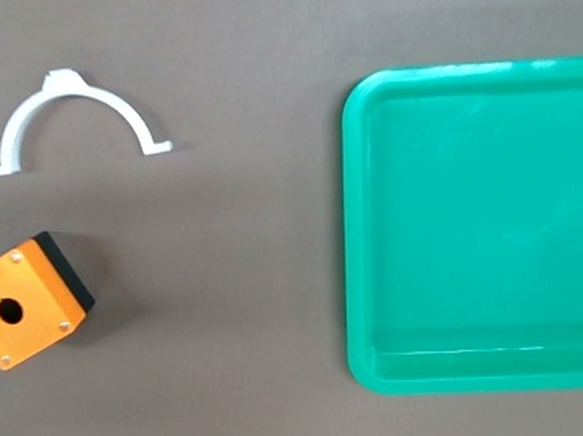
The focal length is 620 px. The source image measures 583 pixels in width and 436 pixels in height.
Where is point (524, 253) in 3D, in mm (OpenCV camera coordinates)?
(192, 30, 526)

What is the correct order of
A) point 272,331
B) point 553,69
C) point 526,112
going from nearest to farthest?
point 553,69 < point 526,112 < point 272,331

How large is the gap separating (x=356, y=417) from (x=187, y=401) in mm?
154

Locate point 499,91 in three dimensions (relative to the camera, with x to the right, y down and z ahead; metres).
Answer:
(0.158, -0.096, 0.493)

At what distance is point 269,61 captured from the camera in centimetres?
48.7

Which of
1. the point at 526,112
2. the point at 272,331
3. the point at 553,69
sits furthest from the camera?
the point at 272,331

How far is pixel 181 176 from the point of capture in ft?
1.654

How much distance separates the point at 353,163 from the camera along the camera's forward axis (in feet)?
1.584

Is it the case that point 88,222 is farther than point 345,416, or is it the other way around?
point 345,416

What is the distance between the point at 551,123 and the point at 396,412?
276 millimetres

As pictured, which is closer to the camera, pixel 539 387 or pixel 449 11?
pixel 449 11

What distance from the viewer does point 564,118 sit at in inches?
19.82

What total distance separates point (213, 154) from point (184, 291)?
0.120m

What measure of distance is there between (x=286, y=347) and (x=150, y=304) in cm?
12.4

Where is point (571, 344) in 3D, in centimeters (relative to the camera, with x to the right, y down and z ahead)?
(23.9, 10.9, 54.1)

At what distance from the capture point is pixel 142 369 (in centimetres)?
53.9

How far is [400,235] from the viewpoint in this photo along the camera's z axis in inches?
20.48

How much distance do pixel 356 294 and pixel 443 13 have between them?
225 millimetres

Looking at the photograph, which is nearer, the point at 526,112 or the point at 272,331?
the point at 526,112

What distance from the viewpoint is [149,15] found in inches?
18.80

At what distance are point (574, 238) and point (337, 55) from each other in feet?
0.805

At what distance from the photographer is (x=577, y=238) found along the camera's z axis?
0.524m

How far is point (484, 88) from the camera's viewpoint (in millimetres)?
488
